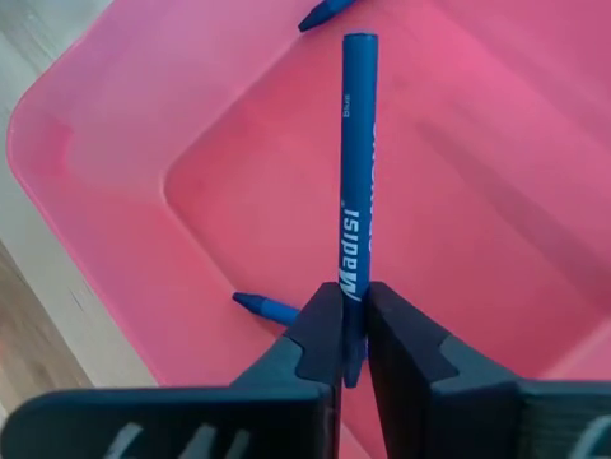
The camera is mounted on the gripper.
Which is closer: the blue crayon seen at (357, 154), pixel (472, 311)? Tell me briefly.
The blue crayon seen at (357, 154), it seems.
How far away does pixel (222, 330) sit from the point where this was shot? Tell me briefly.
Roughly 18 cm from the viewpoint.
Do you think pixel (563, 121) or pixel (21, 323) is closer to the camera? Tell me briefly.
Pixel (563, 121), by the look of it.
From where this photo was taken, how far away is pixel (414, 408)? Tell me briefly.
Its depth is about 7 cm.
